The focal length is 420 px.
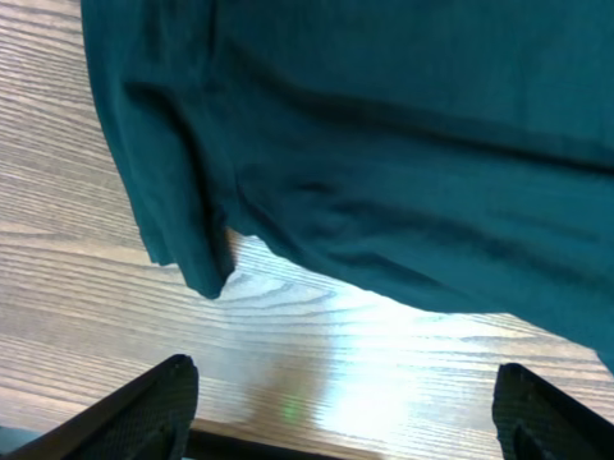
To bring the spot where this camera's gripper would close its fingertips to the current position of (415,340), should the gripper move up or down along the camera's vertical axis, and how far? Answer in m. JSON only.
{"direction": "down", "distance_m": 0.049}

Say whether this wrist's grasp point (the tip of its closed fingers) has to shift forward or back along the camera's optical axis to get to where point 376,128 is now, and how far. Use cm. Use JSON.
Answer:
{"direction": "forward", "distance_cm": 12.8}

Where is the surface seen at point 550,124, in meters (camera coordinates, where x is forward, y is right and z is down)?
(0.205, 0.128, -0.055)

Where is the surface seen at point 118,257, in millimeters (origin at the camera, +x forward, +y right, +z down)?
(304, -131, 19)

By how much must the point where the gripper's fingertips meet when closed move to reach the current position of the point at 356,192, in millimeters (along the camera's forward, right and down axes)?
(150, 21, -56)

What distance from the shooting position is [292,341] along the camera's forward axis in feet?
1.063

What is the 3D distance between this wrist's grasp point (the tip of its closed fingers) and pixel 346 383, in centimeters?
26.5

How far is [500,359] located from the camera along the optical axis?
0.987 ft

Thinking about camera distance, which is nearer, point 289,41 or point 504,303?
point 289,41

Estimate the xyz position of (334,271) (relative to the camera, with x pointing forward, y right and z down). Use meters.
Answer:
(0.277, 0.019, 0.028)

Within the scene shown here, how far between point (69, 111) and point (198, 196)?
0.085 meters

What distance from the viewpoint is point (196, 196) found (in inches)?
10.14

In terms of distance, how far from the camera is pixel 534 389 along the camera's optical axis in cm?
7.3

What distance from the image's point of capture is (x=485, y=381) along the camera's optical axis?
1.036 feet

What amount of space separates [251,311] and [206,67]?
17.2 cm

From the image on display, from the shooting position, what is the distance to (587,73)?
0.624ft

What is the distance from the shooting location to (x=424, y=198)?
23.9 cm

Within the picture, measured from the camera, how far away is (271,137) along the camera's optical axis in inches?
9.27

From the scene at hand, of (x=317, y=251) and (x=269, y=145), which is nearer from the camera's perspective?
(x=269, y=145)

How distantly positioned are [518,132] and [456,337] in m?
0.157

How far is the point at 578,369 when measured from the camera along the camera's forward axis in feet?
0.966

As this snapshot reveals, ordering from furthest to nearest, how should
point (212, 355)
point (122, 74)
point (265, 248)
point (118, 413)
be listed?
1. point (212, 355)
2. point (265, 248)
3. point (122, 74)
4. point (118, 413)

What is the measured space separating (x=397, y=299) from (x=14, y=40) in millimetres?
266

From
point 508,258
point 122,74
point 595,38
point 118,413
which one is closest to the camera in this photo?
point 118,413

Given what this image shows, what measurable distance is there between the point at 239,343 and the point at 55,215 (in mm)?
157

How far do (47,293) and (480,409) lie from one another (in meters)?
0.357
